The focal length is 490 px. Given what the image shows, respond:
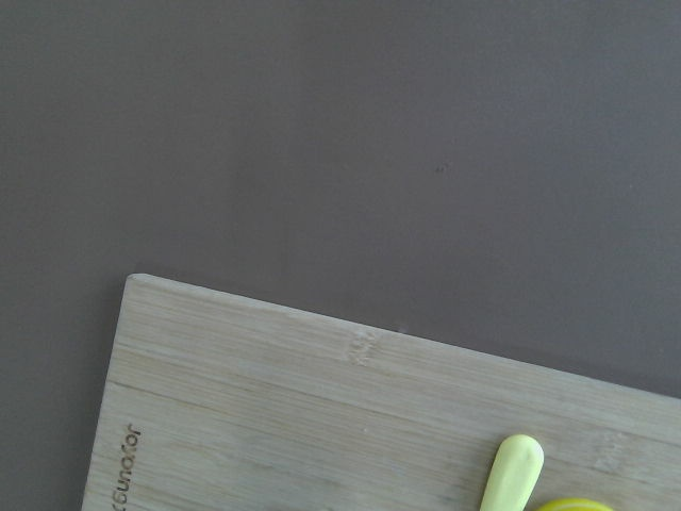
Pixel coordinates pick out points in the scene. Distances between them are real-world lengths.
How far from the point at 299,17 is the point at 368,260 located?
14.8 centimetres

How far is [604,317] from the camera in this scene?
265 millimetres

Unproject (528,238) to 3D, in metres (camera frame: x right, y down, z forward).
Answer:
(0.102, -0.008, 0.270)

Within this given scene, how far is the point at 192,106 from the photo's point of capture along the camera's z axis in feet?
0.980

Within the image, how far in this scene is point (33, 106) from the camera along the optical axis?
31.4cm

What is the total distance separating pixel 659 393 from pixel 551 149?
14.2 centimetres

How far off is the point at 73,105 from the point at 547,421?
33.4 cm

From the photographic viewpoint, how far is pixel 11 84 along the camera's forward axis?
1.037 feet

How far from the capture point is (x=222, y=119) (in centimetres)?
29.6

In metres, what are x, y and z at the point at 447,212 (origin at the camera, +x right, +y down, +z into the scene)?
(0.059, -0.023, 0.277)

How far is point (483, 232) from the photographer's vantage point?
274 mm

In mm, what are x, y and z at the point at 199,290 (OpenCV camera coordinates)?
(-83, 21, 287)

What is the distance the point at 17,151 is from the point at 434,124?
264 millimetres

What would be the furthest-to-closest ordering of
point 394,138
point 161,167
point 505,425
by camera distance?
point 161,167 > point 394,138 > point 505,425

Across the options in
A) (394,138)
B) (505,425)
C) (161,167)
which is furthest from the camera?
(161,167)

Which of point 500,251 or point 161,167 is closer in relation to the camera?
point 500,251

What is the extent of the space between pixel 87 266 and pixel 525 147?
0.271m

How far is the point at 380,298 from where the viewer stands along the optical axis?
282 millimetres

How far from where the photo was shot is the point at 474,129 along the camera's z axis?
10.80 inches

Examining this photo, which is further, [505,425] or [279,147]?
[279,147]

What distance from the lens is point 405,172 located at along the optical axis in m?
0.280

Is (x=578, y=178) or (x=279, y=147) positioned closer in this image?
(x=578, y=178)

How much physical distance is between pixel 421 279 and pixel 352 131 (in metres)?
0.094
